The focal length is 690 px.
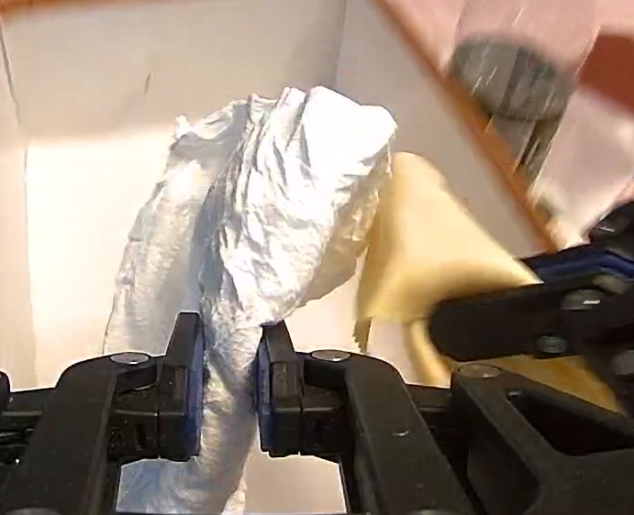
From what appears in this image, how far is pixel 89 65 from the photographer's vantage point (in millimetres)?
356

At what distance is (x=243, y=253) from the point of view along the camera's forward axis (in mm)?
137

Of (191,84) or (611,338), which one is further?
(191,84)

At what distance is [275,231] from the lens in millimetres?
138

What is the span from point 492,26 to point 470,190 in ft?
0.229

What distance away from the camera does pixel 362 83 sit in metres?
0.377

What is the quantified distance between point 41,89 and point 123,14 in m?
0.066

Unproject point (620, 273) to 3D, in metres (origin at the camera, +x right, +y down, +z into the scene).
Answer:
(0.076, 0.006, 0.161)

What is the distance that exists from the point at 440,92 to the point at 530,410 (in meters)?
0.233

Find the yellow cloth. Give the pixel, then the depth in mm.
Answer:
(427, 249), 177 mm

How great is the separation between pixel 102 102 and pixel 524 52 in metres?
0.241

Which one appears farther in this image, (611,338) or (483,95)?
(483,95)

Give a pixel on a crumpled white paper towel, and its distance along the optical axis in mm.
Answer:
[271, 213], 138 mm

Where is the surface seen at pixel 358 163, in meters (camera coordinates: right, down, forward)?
(0.009, -0.019, 0.142)

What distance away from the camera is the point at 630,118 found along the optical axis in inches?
16.70

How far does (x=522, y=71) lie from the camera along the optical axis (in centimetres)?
26.8

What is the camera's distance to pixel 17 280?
0.997 feet

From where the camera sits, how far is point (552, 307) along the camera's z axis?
0.513 feet
